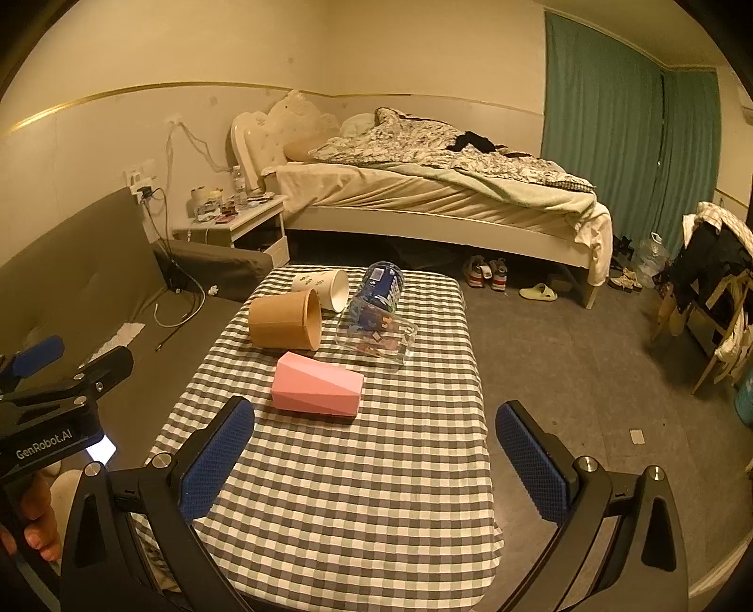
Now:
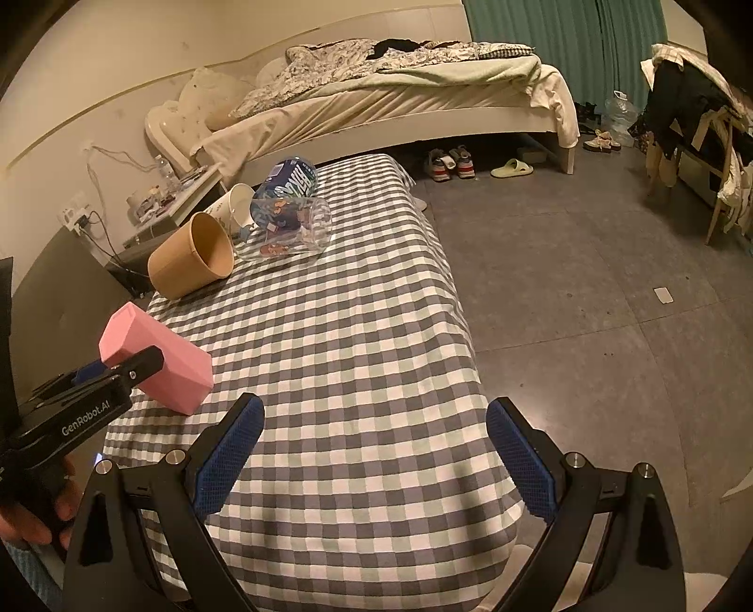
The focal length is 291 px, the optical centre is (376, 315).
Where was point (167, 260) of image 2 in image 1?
[273, 319]
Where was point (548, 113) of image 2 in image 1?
[587, 251]
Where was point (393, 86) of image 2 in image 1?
[463, 188]
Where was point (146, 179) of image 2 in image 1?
[214, 179]
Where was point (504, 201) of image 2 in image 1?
[523, 322]
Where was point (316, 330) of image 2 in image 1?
[396, 427]
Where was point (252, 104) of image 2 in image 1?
[333, 152]
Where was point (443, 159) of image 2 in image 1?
[482, 267]
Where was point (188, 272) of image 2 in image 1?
[291, 338]
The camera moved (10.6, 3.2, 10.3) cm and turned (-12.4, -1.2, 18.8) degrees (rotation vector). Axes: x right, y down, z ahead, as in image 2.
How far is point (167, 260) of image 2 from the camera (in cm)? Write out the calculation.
In image 1: (273, 319)
Lens distortion: too large to triangulate
Depth by eye: about 26.1 cm
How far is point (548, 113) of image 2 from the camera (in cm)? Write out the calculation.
In image 1: (587, 251)
Lens distortion: too large to triangulate
Depth by eye: about 94.7 cm
